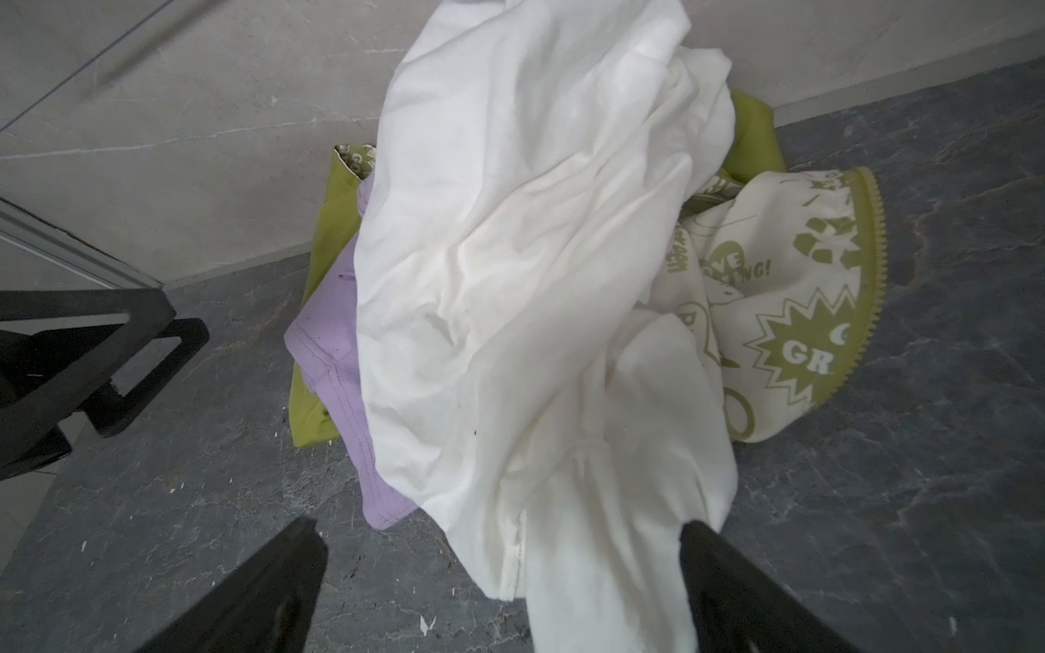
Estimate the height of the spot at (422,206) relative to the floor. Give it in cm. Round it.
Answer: 12 centimetres
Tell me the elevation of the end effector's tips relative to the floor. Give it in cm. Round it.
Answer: 15 centimetres
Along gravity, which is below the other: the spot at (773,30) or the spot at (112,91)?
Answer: the spot at (773,30)
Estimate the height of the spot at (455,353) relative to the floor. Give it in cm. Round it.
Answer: 8 centimetres
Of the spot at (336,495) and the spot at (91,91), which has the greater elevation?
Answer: the spot at (91,91)
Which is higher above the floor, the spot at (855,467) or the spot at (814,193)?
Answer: the spot at (814,193)
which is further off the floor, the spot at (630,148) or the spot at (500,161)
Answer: the spot at (500,161)
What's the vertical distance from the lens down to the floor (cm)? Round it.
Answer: 25 centimetres
